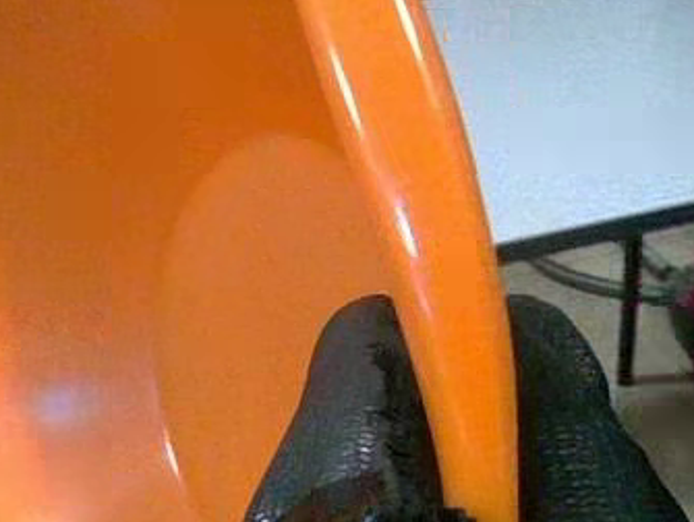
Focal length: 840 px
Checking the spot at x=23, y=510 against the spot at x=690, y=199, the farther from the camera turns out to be the spot at x=690, y=199.
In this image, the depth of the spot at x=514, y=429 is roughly 0.061 meters.
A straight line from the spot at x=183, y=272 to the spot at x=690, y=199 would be 0.416 meters long.
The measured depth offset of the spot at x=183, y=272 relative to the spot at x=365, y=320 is 0.089 meters.
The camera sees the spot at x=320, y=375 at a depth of 0.072 meters.
